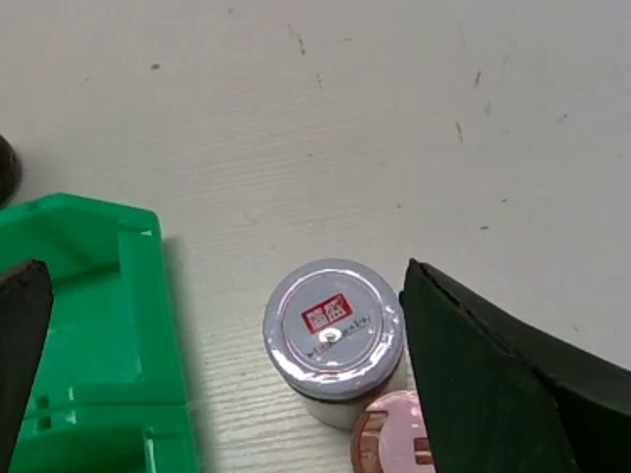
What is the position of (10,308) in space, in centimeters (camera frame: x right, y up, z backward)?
(-5.8, -1.4, -12.2)

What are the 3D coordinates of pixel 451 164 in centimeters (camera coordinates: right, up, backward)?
(8.5, 4.6, -42.3)

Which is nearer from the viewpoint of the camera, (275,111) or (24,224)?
(24,224)

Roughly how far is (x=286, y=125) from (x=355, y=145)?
5.1 cm

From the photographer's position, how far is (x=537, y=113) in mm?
431

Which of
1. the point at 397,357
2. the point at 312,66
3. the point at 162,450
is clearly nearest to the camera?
the point at 397,357

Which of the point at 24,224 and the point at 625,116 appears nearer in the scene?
the point at 24,224

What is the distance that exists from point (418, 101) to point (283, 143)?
9.4 cm

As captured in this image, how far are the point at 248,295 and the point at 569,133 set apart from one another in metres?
0.223

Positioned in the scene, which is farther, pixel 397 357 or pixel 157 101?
pixel 157 101

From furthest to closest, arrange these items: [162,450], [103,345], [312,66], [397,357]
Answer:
[312,66], [103,345], [162,450], [397,357]

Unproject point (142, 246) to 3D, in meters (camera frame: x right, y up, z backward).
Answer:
(-0.103, -0.006, -0.385)

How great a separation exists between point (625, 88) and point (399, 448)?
0.968 ft

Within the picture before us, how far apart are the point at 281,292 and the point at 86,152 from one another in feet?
0.782

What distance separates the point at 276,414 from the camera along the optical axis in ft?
1.223

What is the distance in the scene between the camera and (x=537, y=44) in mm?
453

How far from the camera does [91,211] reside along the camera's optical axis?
366 millimetres

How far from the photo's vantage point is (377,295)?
293 millimetres

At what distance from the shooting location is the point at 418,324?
14.1 centimetres

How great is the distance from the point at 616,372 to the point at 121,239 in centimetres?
32.7

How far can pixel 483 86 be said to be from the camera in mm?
445

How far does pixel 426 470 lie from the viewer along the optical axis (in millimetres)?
253

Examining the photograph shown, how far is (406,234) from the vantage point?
0.407 metres
